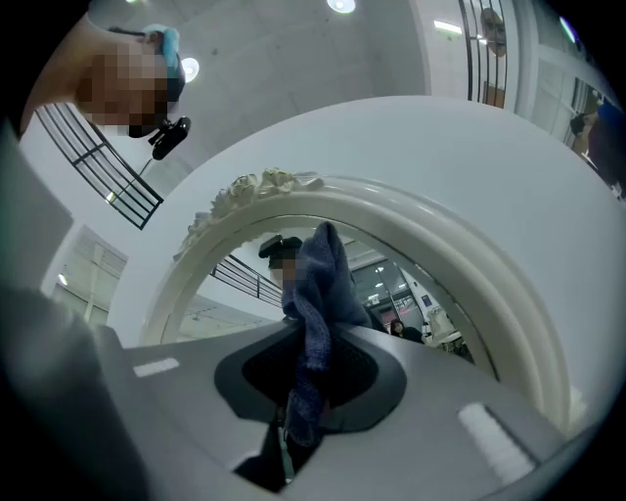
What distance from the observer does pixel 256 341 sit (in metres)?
0.068

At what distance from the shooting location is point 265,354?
0.062 metres

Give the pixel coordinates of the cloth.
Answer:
(319, 294)

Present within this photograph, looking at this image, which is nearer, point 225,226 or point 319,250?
point 319,250

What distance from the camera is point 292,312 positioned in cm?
10.2

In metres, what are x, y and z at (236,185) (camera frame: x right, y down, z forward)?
(-0.127, -0.099, 0.209)

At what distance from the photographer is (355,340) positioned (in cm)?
7.7

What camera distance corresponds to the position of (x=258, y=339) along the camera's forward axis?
0.071 m

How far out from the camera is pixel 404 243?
115mm

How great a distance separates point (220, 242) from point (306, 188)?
178 millimetres

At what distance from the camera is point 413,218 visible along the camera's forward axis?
0.342ft

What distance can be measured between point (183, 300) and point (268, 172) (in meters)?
0.277

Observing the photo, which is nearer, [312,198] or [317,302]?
[317,302]

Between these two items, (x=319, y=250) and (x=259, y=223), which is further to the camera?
(x=259, y=223)

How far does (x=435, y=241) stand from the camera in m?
0.091

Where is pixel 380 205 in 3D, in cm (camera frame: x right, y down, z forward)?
(5.6, -3.7, 12.2)

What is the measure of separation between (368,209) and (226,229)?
0.220 metres
